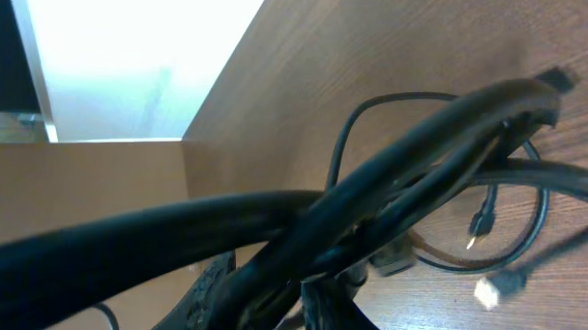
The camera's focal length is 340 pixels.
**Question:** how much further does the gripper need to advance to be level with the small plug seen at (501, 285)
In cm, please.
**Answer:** Looking down the gripper's axis, the fingertips are behind the small plug seen at (501, 285) by 13 cm.

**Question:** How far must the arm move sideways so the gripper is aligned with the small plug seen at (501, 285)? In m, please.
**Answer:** The horizontal offset in the image from the tool tip to the small plug seen at (501, 285) is 0.18 m right.

